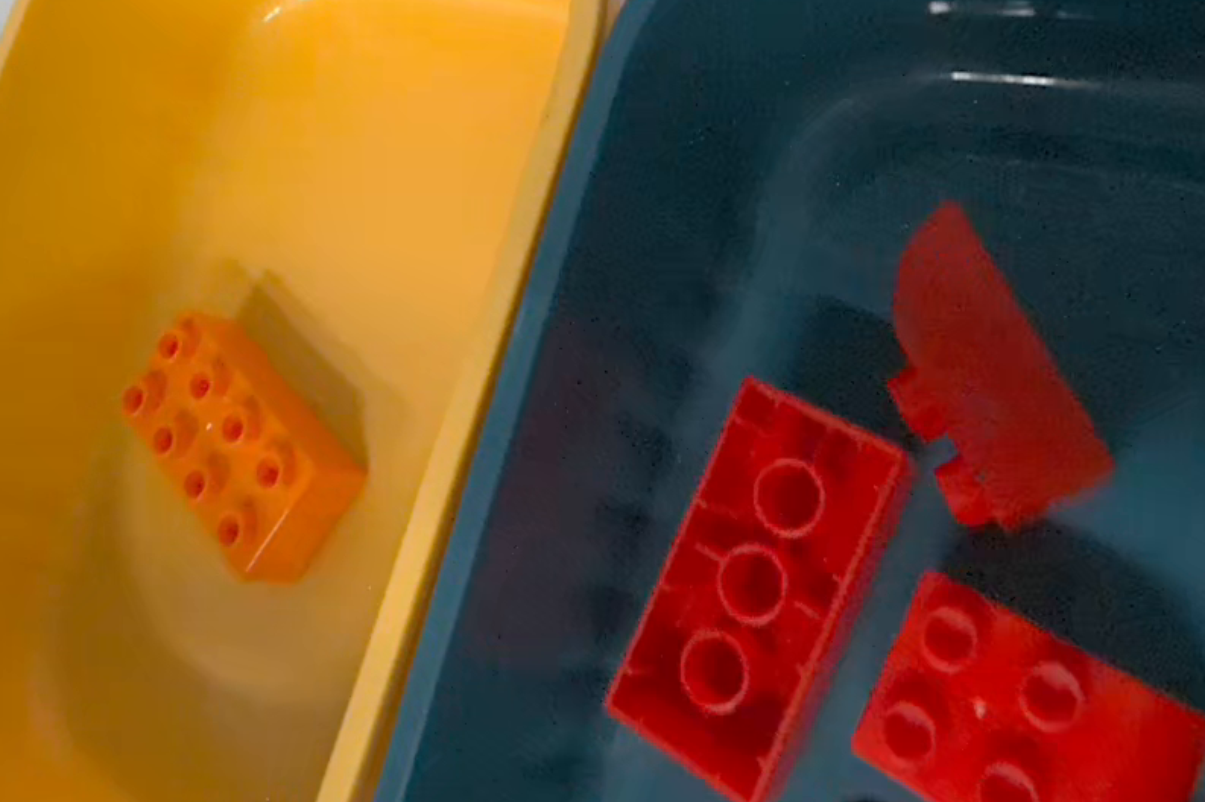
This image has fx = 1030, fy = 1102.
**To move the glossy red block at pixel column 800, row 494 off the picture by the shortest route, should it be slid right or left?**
Right.

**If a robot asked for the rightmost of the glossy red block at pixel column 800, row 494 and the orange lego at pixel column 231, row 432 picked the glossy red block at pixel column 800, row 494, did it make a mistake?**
No.

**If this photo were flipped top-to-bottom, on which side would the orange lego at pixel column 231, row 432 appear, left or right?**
Left.

